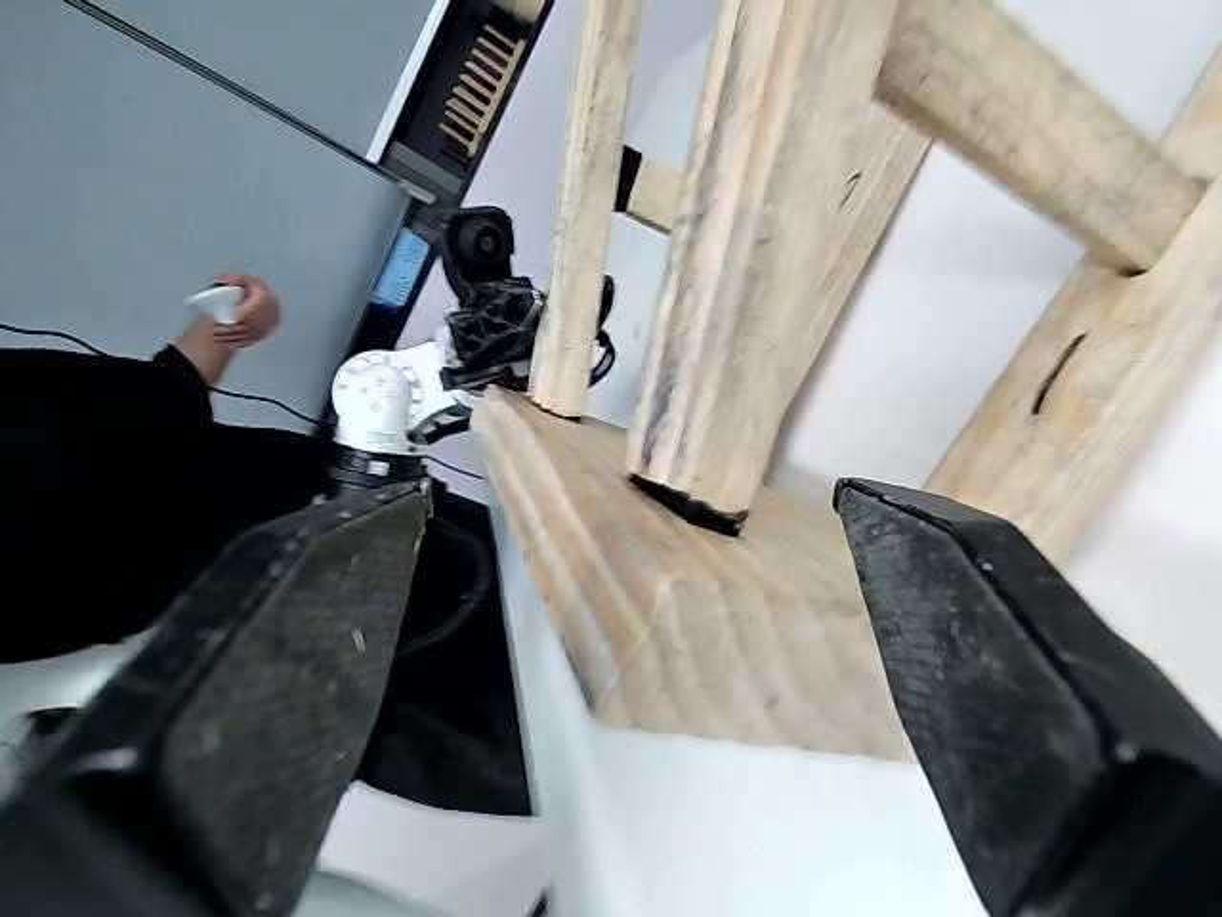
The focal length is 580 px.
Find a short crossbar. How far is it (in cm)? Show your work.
Pixel: (1032, 115)
Edge pixels: (993, 178), (1071, 72)
Size in the image = √((1071 - 993)² + (178 - 72)²) = 132 px
Actual size ≈ 3.1 cm
Distance from the camera = focal length · actual size / size in the image = 580 · 3.1 / 132 = 13.6 cm
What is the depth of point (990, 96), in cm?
13.4
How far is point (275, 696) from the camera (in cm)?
5.9
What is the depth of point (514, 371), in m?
0.34
